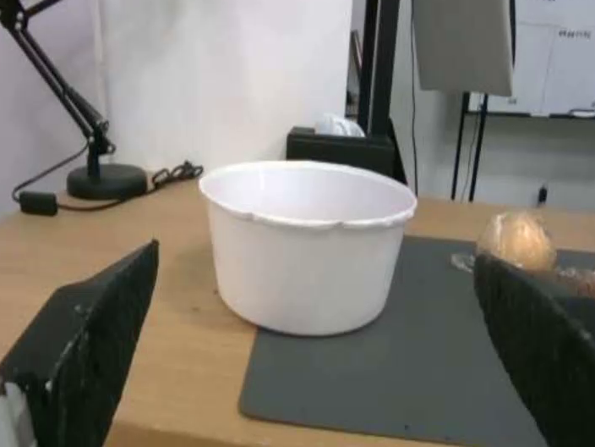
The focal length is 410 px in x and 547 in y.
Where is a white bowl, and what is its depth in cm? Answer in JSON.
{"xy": [307, 234], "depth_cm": 36.4}
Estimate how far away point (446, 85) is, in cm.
191.1
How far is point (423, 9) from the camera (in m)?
1.836
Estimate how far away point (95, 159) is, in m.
0.767
